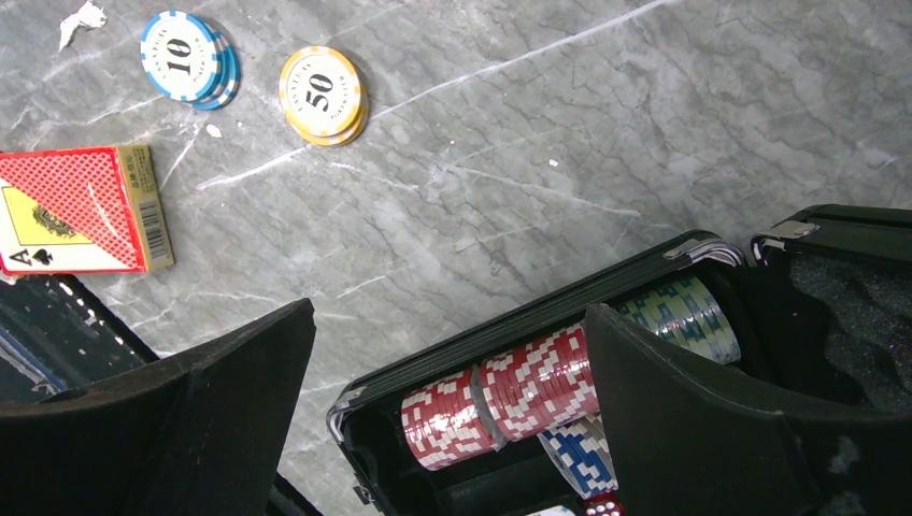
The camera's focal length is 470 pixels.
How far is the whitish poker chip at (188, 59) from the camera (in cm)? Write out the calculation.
Actual size ≈ 4.0 cm
Edges: (142, 37), (217, 74)
Size in pixels = √((217 - 142)² + (74 - 37)²) = 84 px
Depth = focal length · actual size / size in pixels = 470 · 4.0 / 84 = 22.4 cm
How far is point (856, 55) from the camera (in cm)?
18.9
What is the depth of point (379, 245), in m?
0.242
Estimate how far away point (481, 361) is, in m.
0.222
